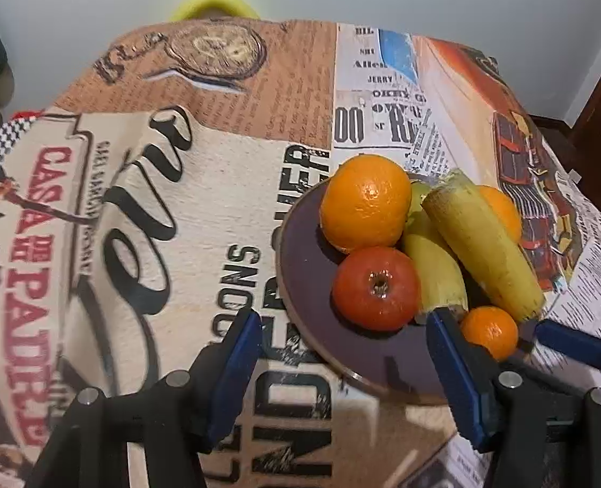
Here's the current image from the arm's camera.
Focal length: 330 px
**Does the surface at (431, 163) appear deeper in the image than the small orange at (490, 332)? Answer yes or no.**
yes

**what depth is the red fruit at (376, 290) at
Use cm.**
16.2 centimetres

**Check: the dark plate at (302, 271) nearer than 30 centimetres to camera? Answer yes or no.**
yes

**Which sits further from the lens, the surface at (152, 117) or the printed cloth at (158, 207)?**
the surface at (152, 117)

**Nearer to camera: the surface at (586, 185), or the surface at (486, 397)?**
the surface at (486, 397)

